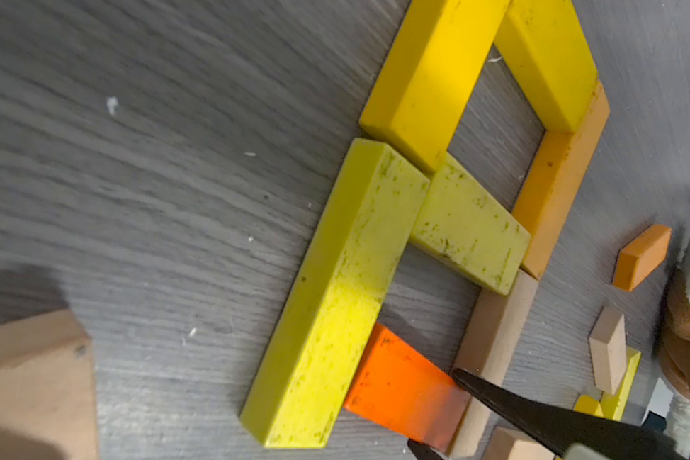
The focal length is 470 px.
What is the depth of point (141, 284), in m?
0.112
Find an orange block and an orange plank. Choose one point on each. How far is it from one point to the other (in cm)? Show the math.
Orange block: at (403, 394), depth ≈ 17.3 cm
Orange plank: at (564, 154), depth ≈ 22.2 cm
Offset across the image ≈ 12.4 cm
Depth offset = 22.2 - 17.3 = 4.9 cm
Distance = √(offset across the image² + depth offset²) = √(12.4² + 4.9²) = 13.3 cm
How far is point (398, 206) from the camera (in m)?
0.146
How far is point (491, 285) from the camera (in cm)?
20.2
